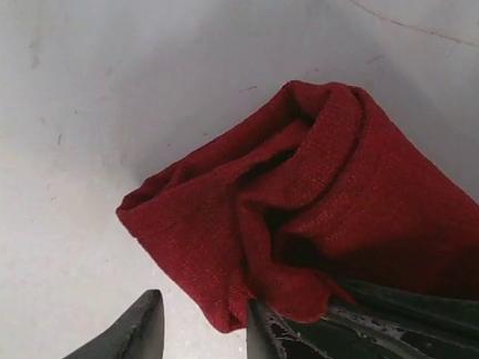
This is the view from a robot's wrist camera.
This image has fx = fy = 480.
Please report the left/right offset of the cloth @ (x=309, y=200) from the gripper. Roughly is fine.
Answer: Right by 3 centimetres
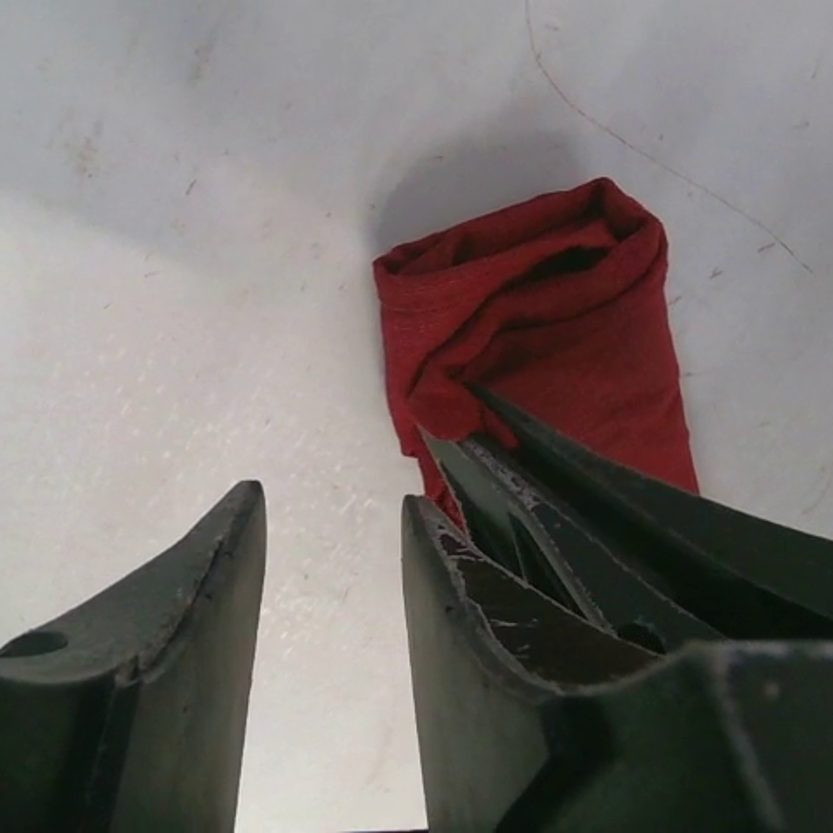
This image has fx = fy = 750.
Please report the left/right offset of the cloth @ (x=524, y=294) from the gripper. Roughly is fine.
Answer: Right by 5 centimetres
